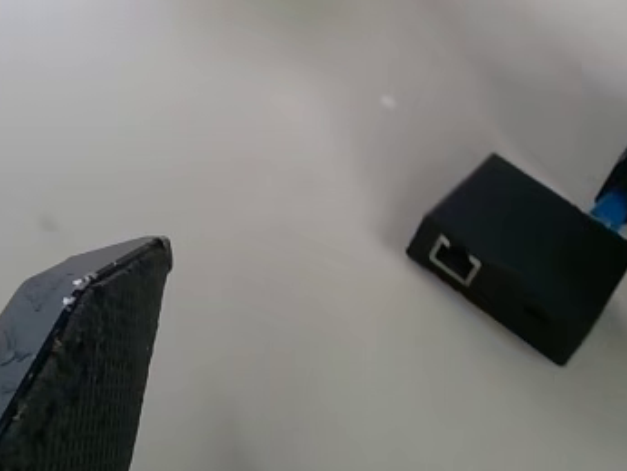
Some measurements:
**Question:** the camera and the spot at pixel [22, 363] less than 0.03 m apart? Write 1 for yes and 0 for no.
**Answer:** 0

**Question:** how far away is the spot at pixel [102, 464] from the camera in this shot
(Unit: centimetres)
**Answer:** 7.6

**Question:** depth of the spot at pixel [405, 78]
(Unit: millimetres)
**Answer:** 242

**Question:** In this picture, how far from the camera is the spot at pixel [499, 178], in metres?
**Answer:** 0.197

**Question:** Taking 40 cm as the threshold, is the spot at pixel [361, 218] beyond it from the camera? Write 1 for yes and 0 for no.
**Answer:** 0

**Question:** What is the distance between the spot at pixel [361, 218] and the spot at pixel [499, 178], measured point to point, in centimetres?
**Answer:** 4.0

